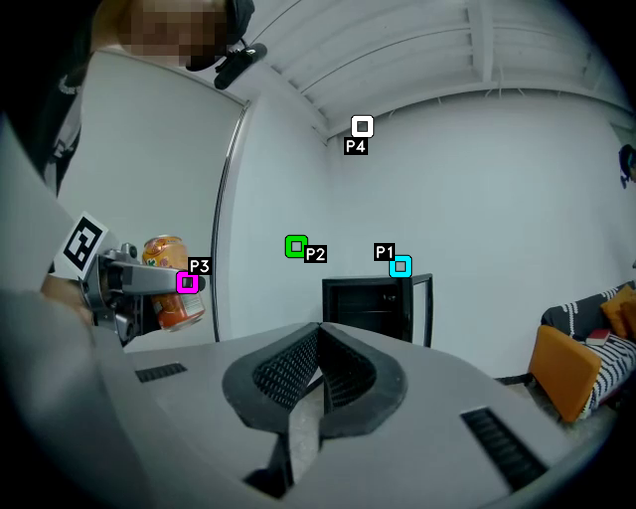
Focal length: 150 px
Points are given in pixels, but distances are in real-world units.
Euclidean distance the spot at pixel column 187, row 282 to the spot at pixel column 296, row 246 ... 38.4 in
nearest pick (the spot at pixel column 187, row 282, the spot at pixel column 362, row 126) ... The spot at pixel column 187, row 282
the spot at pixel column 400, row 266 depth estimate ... 47.5 in
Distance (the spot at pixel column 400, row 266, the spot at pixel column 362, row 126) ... 65.4 in
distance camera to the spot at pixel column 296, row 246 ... 44.0 in
